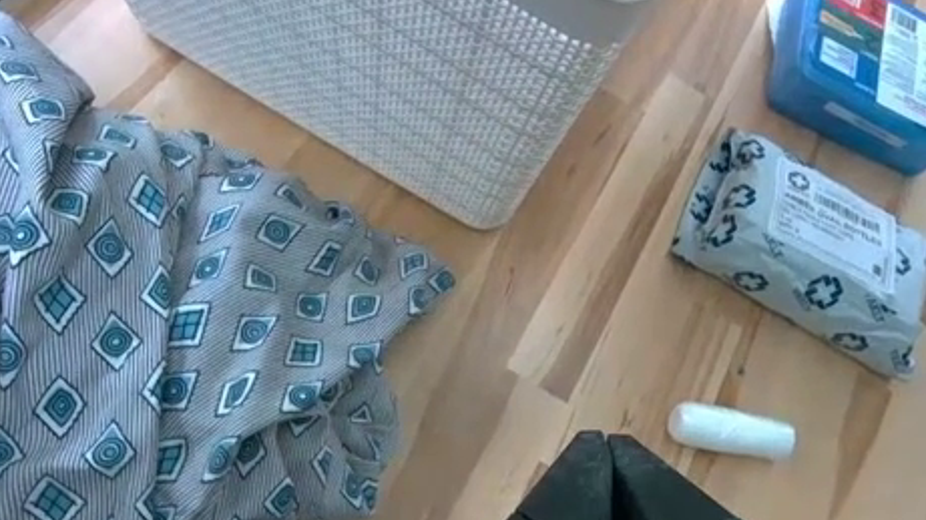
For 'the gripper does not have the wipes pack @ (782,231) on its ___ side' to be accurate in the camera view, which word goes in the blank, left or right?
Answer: left
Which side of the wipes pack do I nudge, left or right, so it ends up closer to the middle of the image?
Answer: right
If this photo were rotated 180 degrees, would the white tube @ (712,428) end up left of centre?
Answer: yes
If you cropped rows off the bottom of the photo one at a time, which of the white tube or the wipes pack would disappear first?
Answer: the white tube
